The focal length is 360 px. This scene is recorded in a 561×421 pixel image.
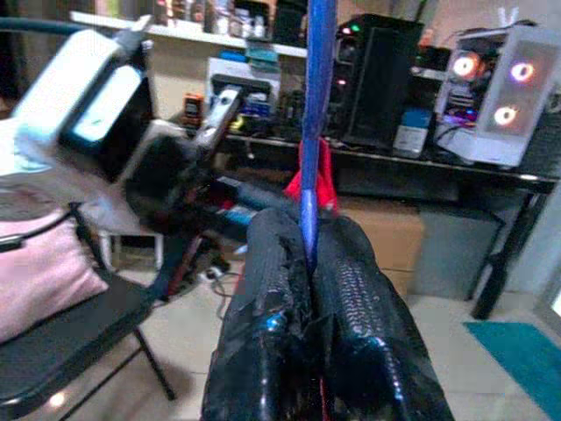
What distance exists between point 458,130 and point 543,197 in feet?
1.218

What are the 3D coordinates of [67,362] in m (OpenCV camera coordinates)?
(-0.416, 0.304, 0.676)

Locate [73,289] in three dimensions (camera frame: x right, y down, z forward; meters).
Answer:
(-0.477, 0.192, 0.795)

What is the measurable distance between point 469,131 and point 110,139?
4.281 ft

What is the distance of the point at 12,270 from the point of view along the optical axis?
27.84 inches

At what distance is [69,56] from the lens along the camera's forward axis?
0.419 feet

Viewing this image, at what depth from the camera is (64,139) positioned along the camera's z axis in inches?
4.84

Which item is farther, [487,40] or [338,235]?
[487,40]

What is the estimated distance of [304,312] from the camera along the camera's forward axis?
63 mm

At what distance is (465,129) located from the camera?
1229mm

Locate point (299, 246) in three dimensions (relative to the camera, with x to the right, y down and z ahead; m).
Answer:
(0.004, 0.009, 0.075)

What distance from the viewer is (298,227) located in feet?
0.273

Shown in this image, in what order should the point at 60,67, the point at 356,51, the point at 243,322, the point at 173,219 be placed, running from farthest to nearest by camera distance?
the point at 356,51 > the point at 173,219 > the point at 60,67 > the point at 243,322

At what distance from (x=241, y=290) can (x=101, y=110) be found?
0.325 feet

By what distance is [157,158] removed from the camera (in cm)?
17.2

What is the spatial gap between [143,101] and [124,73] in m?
0.014

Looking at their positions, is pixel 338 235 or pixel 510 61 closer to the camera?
pixel 338 235

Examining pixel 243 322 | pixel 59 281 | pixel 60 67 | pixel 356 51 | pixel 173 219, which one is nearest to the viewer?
pixel 243 322

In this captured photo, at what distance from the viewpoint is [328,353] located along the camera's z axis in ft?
0.200

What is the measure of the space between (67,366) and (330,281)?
2.609 feet

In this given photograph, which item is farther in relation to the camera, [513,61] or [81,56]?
[513,61]

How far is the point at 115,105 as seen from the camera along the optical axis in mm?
130

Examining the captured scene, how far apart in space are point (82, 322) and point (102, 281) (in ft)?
0.429
